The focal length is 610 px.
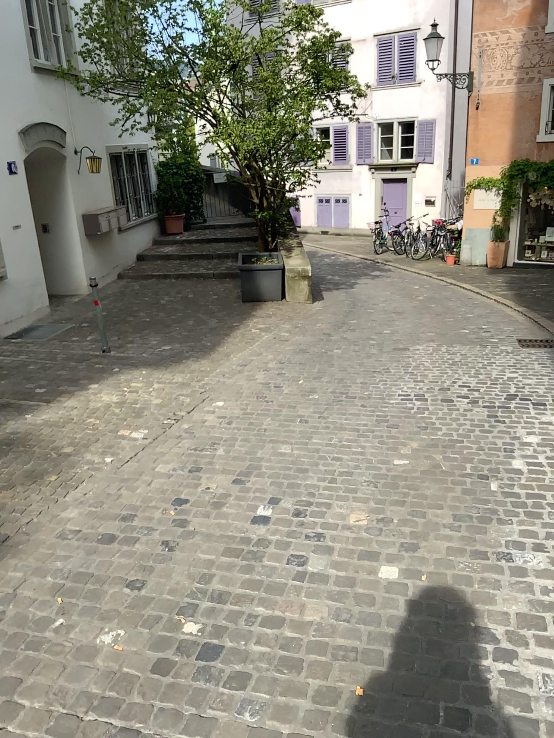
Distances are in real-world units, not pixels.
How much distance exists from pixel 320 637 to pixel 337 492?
3.75 feet

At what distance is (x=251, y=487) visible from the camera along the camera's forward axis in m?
3.44

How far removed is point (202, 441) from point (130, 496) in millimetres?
836

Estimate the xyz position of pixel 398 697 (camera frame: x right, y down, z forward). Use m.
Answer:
(0.39, 1.06, 1.94)

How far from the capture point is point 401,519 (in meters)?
3.03

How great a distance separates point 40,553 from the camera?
2867mm

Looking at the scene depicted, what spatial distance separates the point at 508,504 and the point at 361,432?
1.25 m

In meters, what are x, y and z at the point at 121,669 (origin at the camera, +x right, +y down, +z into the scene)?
(-0.53, 1.06, 2.12)

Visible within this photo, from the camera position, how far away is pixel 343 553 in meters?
2.76

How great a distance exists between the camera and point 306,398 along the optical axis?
16.2ft

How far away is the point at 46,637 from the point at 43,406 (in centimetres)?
276

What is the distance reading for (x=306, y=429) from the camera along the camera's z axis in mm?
4270

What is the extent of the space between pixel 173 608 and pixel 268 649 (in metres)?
0.45

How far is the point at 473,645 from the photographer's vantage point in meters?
2.16

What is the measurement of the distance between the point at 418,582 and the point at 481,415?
2151mm

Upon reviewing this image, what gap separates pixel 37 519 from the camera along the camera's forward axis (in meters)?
3.17

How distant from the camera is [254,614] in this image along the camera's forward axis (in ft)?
7.82

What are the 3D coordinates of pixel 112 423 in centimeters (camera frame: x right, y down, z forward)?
(-119, 46, 447)
